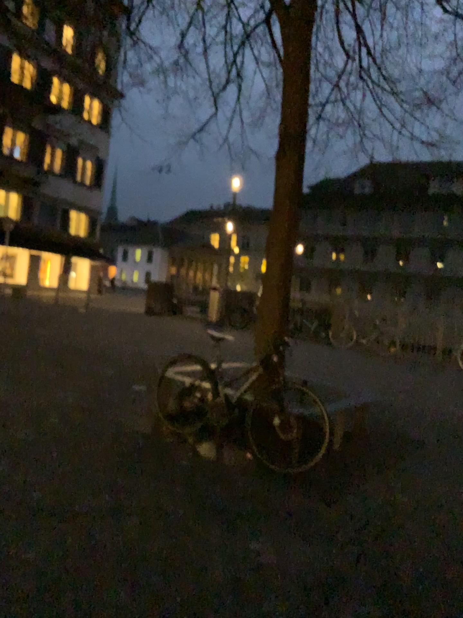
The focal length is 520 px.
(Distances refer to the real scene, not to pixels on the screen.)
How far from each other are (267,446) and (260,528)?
1531mm

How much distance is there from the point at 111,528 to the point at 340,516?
1.41 metres

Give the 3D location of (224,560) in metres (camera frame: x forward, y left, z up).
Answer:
(2.50, 0.03, -1.24)

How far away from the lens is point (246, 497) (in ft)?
10.9

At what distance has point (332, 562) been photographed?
104 inches

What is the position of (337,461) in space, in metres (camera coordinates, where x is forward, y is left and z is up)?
(4.33, -0.89, -1.32)

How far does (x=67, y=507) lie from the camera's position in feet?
9.34

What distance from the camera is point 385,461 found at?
4.49 m

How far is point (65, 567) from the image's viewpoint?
227cm

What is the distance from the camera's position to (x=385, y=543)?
9.61 ft

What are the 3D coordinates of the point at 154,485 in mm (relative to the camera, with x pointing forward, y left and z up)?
(3281, 482, -1155)

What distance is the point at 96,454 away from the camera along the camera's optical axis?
3.67 meters

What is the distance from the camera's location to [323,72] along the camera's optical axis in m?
3.84

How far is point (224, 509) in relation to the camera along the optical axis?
3.08 m

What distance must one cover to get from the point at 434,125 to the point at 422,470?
114 inches
